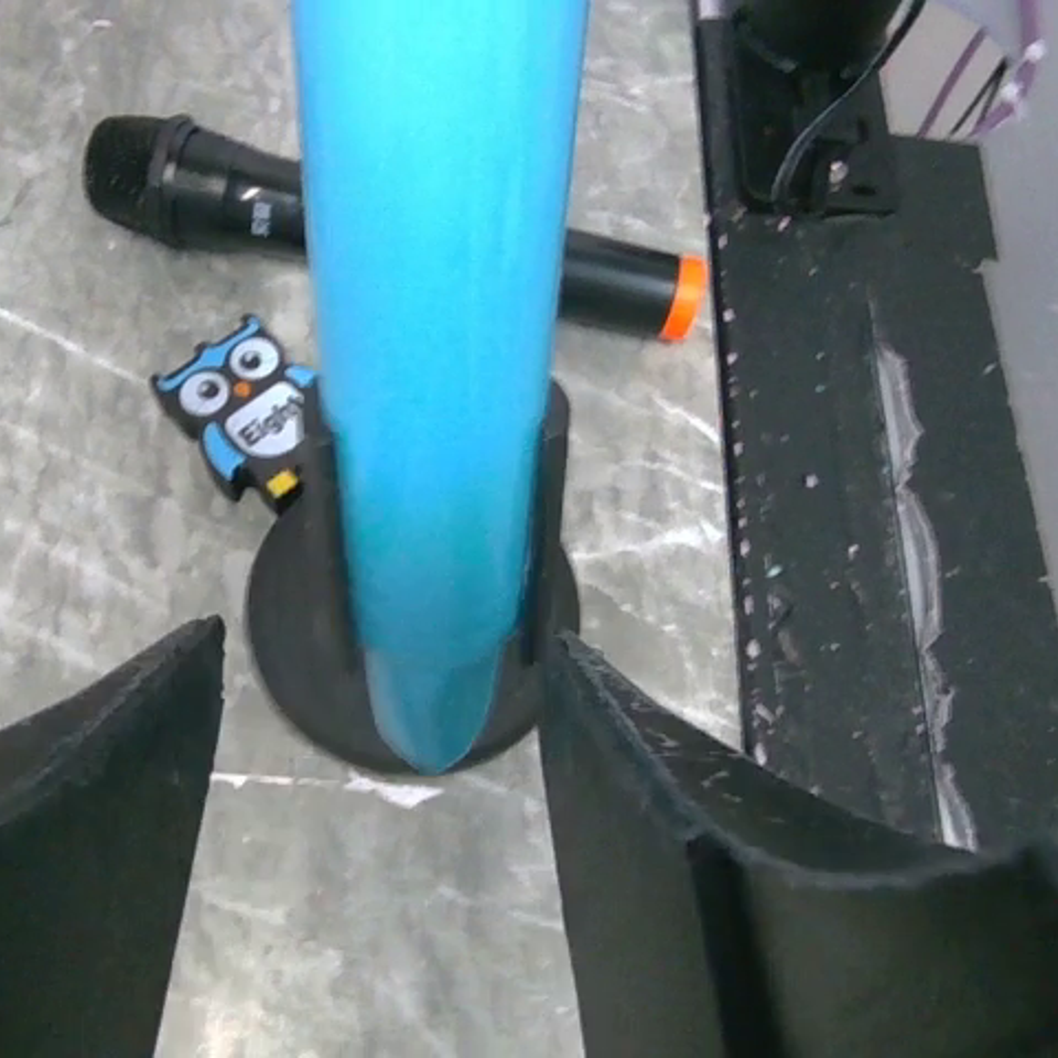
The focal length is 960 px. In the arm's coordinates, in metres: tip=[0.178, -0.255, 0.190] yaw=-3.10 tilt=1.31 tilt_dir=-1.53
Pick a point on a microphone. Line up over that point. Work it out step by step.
Microphone: at (188, 186)
Spot straight below the gripper: (377, 653)
Offset right in the picture ≈ -0.081 m
Offset up in the picture ≈ 0.223 m
Picture right, in the arm's axes = (cos(yaw), sin(yaw)) = (cos(-3.10), sin(-3.10)) = (-0.999, -0.042)
Picture up, in the arm's axes = (-sin(yaw), cos(yaw)) = (0.042, -0.999)
Move = offset right · picture right + offset up · picture up = -0.081 · (-0.999, -0.042) + 0.223 · (0.042, -0.999) = (0.090, -0.219) m
Target = tip + move = (0.178, -0.255) + (0.090, -0.219) = (0.268, -0.474) m
Distance to move = √(0.090² + (-0.219)²) = 0.237 m
Already lined up (within 0.02 m)? 0.237 ≥ 0.02, so no
